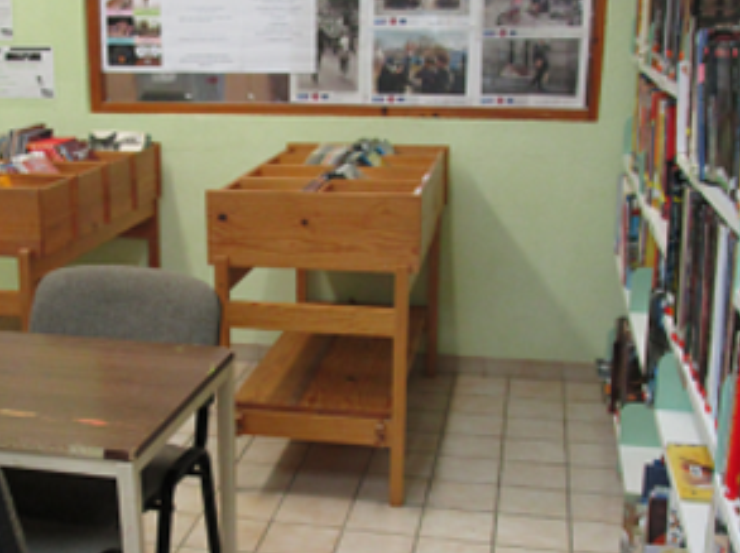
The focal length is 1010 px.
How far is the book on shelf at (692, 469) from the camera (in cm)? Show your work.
Endpoints: (689, 444), (689, 501)
Physical size ≈ 12.6 cm
Size in the image = 501 − 444 = 57 px
Distance from the camera = focal length × physical size / size in the image = 1010 × 12.6 / 57 = 223.3 cm
